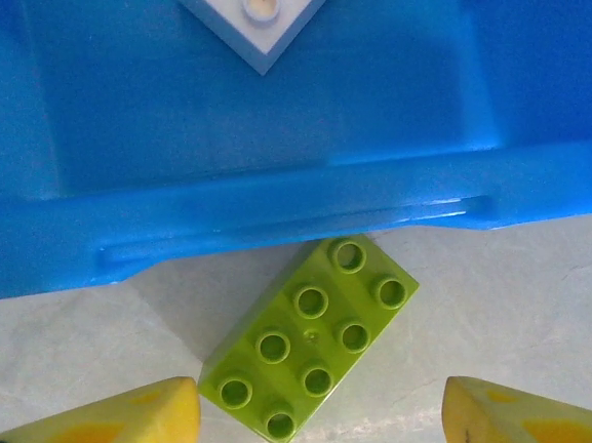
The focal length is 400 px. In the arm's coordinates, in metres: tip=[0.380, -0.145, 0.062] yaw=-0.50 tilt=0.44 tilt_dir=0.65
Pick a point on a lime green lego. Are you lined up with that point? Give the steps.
Lime green lego: pixel (311, 338)
Going straight down, the gripper lands at: (306, 369)
Offset right in the image: about 0.002 m
Offset up in the image: about 0.009 m
Image right, in the arm's axes = (cos(yaw), sin(yaw)) = (cos(-0.50), sin(-0.50)) = (0.878, -0.479)
Image up, in the arm's axes = (-sin(yaw), cos(yaw)) = (0.479, 0.878)
Move = offset right * image right + offset up * image up = 0.002 * (0.878, -0.479) + 0.009 * (0.479, 0.878) = (0.006, 0.007) m
Goal = tip + move = (0.380, -0.145) + (0.006, 0.007) = (0.386, -0.138) m
Length of the move = sqrt(0.006^2 + 0.007^2) = 0.009 m
Lined up (within 0.02 m)? 0.009 < 0.02, so yes
